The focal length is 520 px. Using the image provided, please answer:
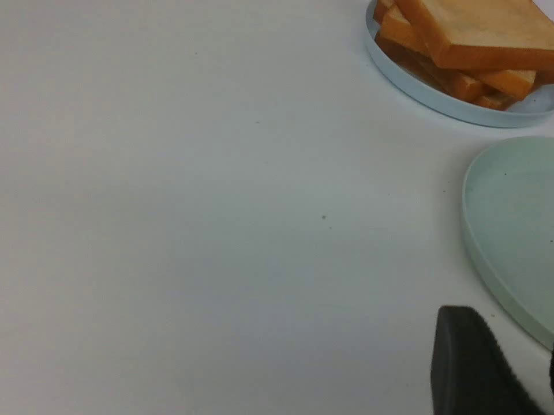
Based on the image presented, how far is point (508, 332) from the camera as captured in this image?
25.8cm

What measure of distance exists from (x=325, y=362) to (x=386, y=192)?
0.12 m

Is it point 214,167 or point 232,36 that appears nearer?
point 214,167

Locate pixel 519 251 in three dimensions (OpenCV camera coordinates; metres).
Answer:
(0.142, 0.026, 0.297)

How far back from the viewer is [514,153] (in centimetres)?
34.9

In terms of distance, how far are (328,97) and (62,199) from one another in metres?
0.19

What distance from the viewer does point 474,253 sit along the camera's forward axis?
0.28 m

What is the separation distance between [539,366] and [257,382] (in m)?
0.14

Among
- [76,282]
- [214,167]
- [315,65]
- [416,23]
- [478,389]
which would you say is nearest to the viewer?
[478,389]

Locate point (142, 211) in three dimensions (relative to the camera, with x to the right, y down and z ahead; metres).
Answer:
(-0.068, 0.002, 0.271)

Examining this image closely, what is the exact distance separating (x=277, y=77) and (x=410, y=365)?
0.23 metres

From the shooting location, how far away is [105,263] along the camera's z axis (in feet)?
0.81

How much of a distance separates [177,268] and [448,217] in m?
0.16

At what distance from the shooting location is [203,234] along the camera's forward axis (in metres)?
0.27

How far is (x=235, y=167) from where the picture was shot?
1.003ft

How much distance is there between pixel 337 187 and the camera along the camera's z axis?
0.31 m

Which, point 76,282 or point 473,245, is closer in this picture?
point 76,282

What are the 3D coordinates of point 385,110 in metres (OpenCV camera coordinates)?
(0.079, -0.071, 0.376)

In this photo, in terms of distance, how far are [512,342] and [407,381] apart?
0.214ft

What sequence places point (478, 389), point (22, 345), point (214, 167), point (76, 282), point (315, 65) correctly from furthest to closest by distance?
point (315, 65) → point (214, 167) → point (76, 282) → point (22, 345) → point (478, 389)

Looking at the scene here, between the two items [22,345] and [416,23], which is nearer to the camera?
[22,345]

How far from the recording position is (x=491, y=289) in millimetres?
267

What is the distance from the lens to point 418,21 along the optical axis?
35.2cm
